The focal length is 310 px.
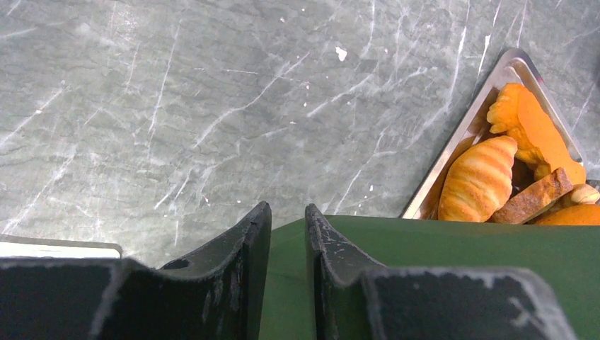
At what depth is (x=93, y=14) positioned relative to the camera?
0.685ft

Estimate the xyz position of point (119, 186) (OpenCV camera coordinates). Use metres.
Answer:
(-0.133, 0.011, 0.225)

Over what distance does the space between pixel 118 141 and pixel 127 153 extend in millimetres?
10

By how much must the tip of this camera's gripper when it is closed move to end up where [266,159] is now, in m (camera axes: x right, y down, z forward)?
(-0.022, -0.029, 0.119)

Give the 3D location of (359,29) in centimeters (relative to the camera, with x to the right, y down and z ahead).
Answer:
(5.9, -13.8, 29.4)

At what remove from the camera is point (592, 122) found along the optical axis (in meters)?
0.472

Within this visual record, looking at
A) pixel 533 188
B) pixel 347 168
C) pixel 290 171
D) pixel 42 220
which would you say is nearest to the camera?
pixel 42 220

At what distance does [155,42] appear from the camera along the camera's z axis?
0.226 metres

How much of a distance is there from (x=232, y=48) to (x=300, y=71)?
2.43 inches

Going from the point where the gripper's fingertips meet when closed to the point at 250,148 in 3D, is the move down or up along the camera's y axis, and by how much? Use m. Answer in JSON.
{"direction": "up", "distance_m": 0.038}

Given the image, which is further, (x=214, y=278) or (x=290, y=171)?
(x=290, y=171)

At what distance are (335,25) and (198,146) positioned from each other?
0.549 feet

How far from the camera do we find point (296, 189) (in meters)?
0.282

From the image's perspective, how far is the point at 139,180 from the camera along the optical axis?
0.754 ft

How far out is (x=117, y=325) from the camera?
0.116 feet

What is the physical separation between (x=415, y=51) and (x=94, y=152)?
0.312m

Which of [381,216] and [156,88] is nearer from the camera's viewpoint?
[156,88]

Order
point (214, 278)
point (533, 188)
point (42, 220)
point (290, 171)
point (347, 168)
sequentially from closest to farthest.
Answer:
point (214, 278) < point (42, 220) < point (290, 171) < point (347, 168) < point (533, 188)

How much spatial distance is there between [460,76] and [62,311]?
0.403 m

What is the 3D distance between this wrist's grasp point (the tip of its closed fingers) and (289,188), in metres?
0.130

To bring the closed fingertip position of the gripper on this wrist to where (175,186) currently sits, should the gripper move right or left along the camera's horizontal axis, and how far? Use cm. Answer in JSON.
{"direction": "left", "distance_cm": 9.1}

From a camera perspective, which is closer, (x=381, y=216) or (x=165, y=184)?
(x=165, y=184)

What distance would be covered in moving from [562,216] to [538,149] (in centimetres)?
8.2

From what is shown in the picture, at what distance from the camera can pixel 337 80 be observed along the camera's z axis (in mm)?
289

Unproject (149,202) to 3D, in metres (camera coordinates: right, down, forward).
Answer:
(-0.115, 0.023, 0.234)

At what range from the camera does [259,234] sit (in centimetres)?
12.3

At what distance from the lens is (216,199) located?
25.4 cm
